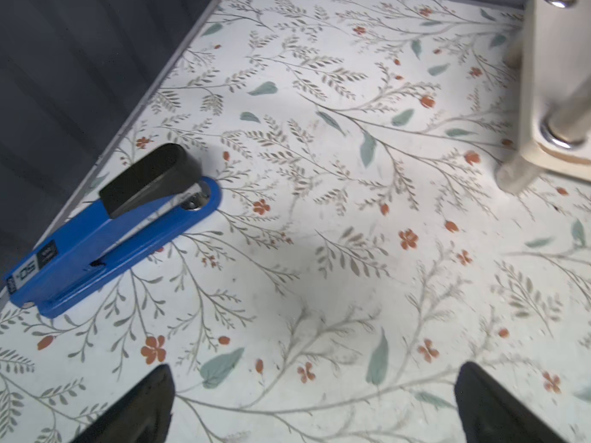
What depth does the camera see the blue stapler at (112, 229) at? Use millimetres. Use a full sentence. Seen from the camera, the blue stapler at (112, 229) lies at a depth of 210 millimetres.
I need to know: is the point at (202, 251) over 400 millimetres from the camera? No
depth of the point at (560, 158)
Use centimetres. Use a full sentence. Relative to the camera, the point at (560, 158) sits at a depth of 18.3 centimetres.
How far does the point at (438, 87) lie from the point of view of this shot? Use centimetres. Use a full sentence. Looking through the camera, the point at (438, 87) is about 29.7 centimetres away.
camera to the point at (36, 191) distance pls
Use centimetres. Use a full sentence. The distance between the lens and the point at (36, 191) is 29.2 centimetres.
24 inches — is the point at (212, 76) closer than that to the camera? Yes
